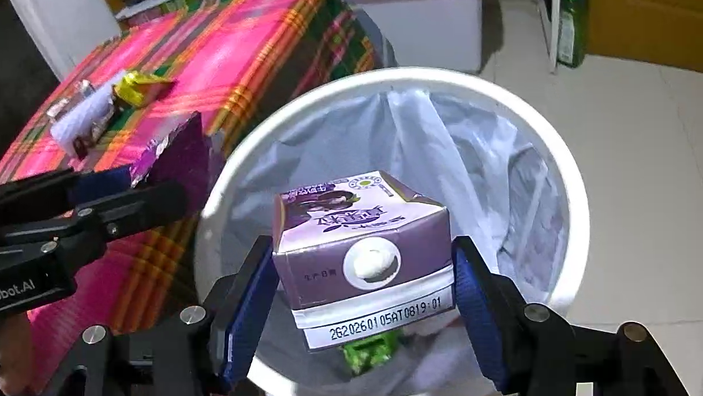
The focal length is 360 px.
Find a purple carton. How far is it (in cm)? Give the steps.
Location: (361, 248)
Edge pixels: (279, 275), (450, 236)
Span in pixels = sqrt((450 - 279)**2 + (275 - 236)**2) = 175 px
Actual span ~ 5.0 cm
Distance from the camera = focal length * actual span / span in pixels = 360 * 5.0 / 175 = 10.3 cm
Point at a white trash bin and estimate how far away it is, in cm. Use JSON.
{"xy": [454, 136], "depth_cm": 27.4}
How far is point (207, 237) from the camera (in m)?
0.213
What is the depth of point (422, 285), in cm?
10.0
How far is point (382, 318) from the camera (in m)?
0.098
